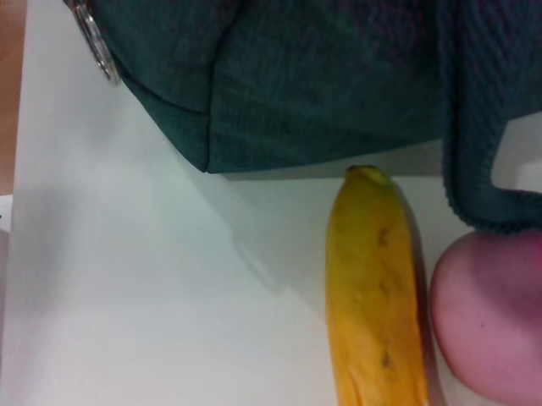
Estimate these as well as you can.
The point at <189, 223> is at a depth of ten inches.
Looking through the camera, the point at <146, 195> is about ten inches away.
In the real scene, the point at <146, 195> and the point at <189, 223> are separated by one inch, point to point.
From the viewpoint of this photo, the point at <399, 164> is nine inches away.
